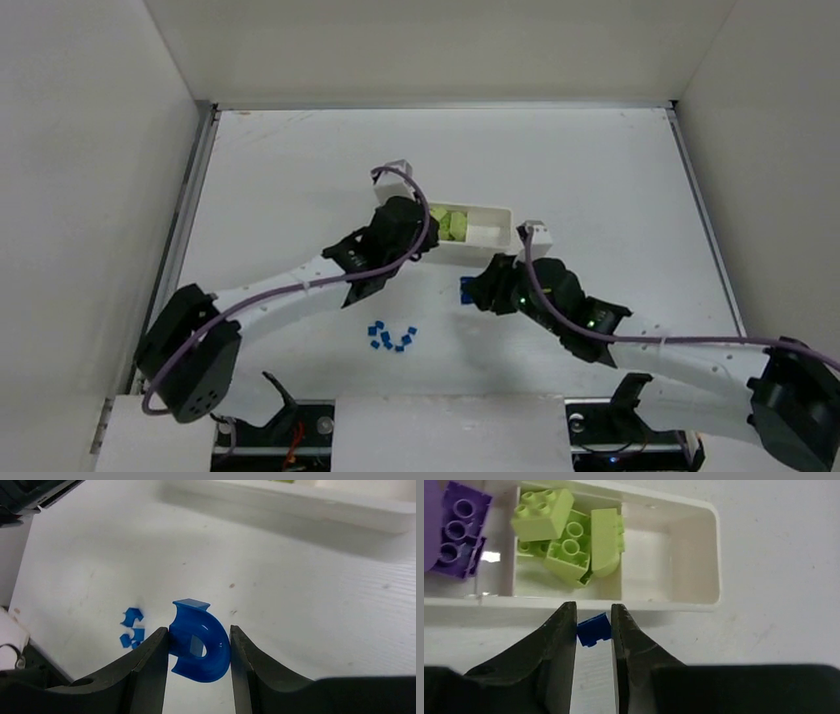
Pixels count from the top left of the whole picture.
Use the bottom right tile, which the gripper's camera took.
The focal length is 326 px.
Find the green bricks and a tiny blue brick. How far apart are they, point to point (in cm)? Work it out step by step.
Green bricks: pixel (564, 533), depth ≈ 24.5 cm
Tiny blue brick: pixel (592, 628), depth ≈ 13.8 cm
Difference across the image ≈ 6.0 cm
Depth difference = 24.5 - 13.8 = 10.7 cm
Distance = sqrt(difference across the image^2 + depth difference^2) = sqrt(6.0^2 + 10.7^2) = 12.3 cm
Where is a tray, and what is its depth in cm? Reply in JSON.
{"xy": [710, 558], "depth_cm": 29.3}
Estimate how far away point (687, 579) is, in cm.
31.5
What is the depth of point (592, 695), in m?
0.284
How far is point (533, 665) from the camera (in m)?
0.079
